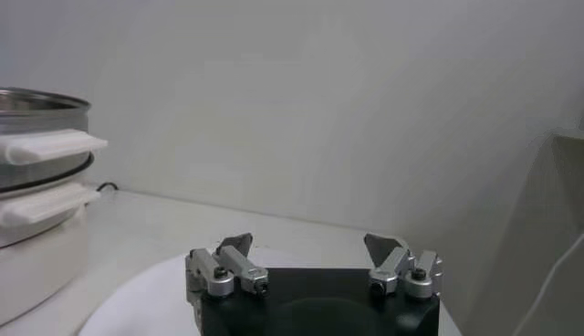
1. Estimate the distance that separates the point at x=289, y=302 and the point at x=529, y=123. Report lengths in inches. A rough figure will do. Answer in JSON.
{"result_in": 26}
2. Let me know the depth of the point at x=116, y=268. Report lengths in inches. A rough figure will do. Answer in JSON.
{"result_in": 17}
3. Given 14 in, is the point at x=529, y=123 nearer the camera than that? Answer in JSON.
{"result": false}
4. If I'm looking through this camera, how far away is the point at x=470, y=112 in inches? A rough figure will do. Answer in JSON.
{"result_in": 23}
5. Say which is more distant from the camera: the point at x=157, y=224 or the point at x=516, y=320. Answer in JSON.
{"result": "point at x=516, y=320"}
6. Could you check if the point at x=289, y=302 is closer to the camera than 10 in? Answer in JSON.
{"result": true}
